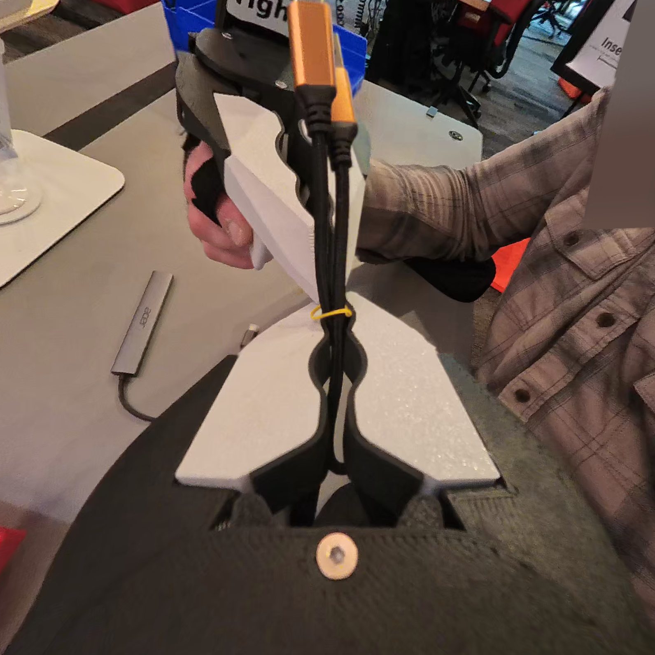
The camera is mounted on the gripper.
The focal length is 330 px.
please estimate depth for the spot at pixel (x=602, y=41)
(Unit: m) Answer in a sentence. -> In camera coordinates, the spot at pixel (x=602, y=41) has a depth of 0.513 m.
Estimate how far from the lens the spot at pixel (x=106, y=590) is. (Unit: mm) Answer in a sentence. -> The camera is separated from the spot at pixel (x=106, y=590) by 50 mm.
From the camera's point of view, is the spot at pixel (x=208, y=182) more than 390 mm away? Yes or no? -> no
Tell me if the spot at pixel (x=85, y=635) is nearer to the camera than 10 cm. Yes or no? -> yes
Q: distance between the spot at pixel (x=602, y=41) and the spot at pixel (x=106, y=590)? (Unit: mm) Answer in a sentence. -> The Euclidean distance from the spot at pixel (x=602, y=41) to the spot at pixel (x=106, y=590) measures 829 mm.
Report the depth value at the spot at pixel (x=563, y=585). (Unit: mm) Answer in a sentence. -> The camera sees the spot at pixel (x=563, y=585) at a depth of 48 mm.
